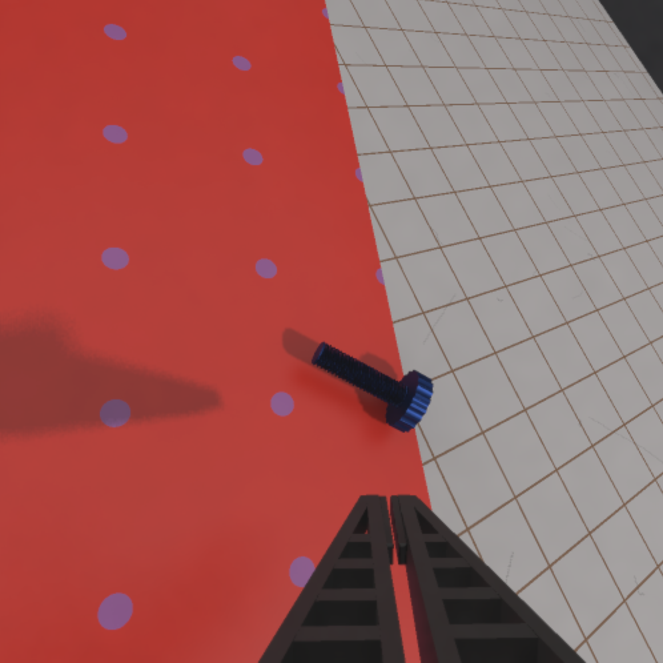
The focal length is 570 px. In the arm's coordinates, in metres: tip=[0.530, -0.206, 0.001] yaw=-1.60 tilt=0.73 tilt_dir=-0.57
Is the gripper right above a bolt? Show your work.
Bolt: pixel (400, 396)
Where the gripper would land if lowered vertically: (302, 530)
Error right in the image ≈ 0.025 m
Error up in the image ≈ 0.038 m
Image right, in the arm's axes = (cos(yaw), sin(yaw)) = (cos(-1.60), sin(-1.60)) = (-0.029, -1.000)
Image up, in the arm's axes = (-sin(yaw), cos(yaw)) = (1.000, -0.029)
Move = error right × image right + error up × image up = 0.025 × (-0.029, -1.000) + 0.038 × (1.000, -0.029) = (0.037, -0.026) m
Target = tip + move = (0.530, -0.206) + (0.037, -0.026) = (0.567, -0.232) m
Length of the move = √(0.037² + (-0.026)²) = 0.045 m
Lined up (within 0.02 m)? 0.045 ≥ 0.02, so no
